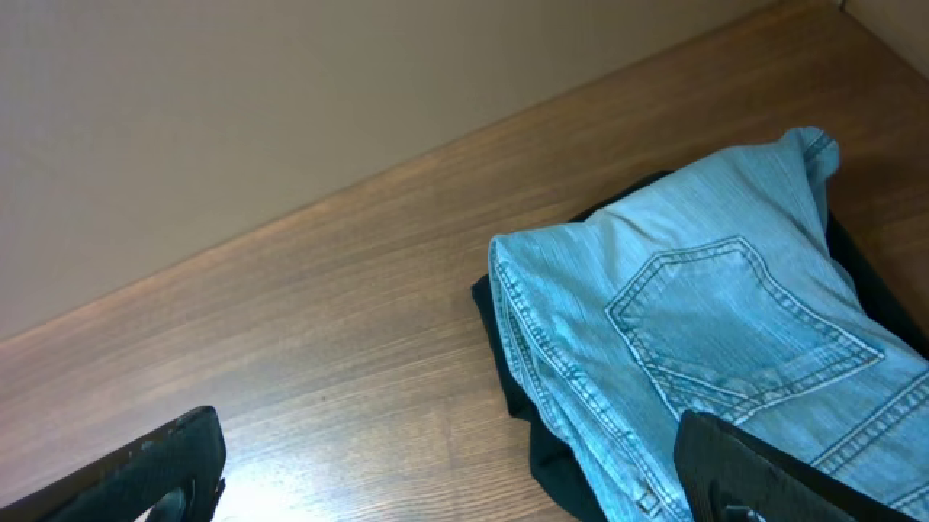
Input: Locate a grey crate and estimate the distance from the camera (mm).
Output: I can't spot any grey crate.
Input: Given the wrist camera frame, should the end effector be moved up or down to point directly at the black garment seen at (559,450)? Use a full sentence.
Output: From the wrist cam's viewpoint, getting the tool on the black garment seen at (559,450) means going down.
